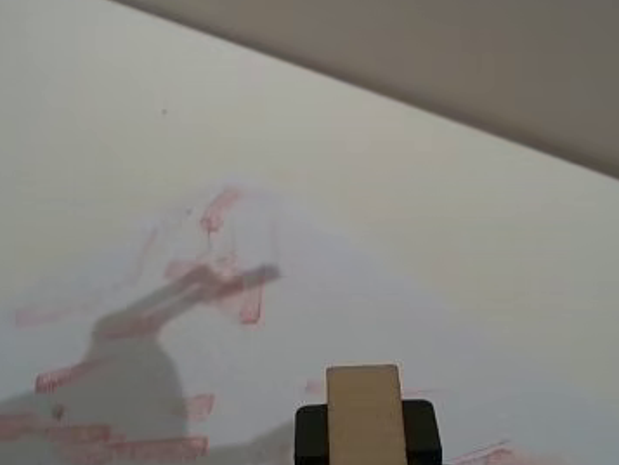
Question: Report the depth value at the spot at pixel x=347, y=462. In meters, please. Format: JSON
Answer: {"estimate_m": 0.143}

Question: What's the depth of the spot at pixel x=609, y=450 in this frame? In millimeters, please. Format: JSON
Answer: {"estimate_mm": 244}

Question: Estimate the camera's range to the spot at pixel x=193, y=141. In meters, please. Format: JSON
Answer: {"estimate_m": 0.415}

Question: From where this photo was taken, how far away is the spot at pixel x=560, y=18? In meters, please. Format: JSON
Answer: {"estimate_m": 0.338}

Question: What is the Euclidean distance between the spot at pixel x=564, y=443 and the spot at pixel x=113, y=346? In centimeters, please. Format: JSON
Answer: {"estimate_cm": 19.2}

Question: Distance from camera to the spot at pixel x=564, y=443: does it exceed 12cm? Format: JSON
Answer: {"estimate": true}

